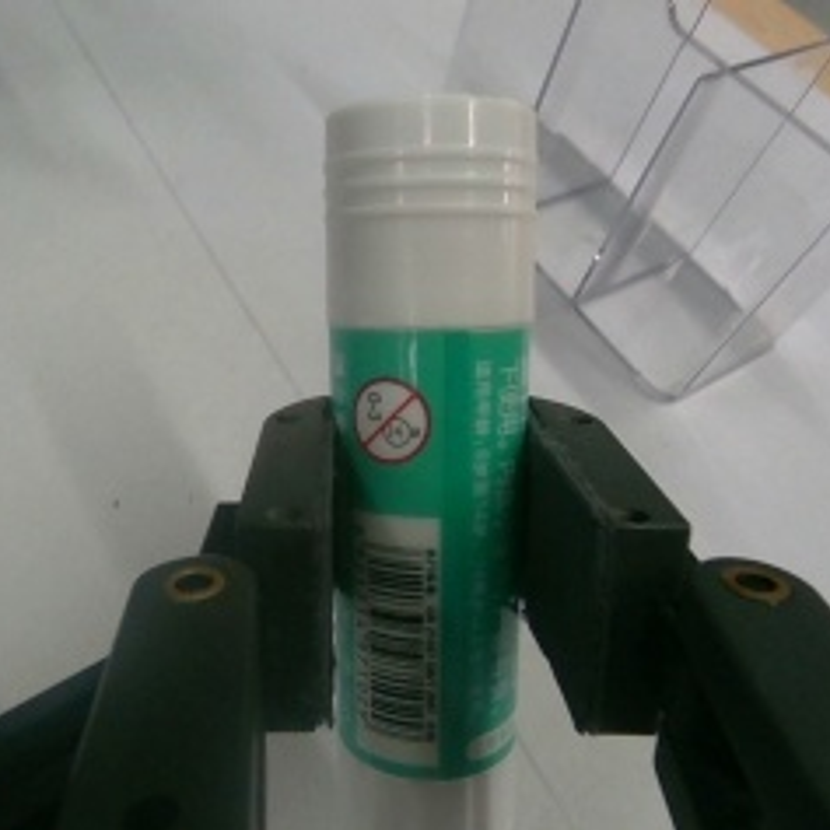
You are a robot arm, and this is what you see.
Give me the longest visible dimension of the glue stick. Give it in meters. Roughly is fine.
0.09 metres
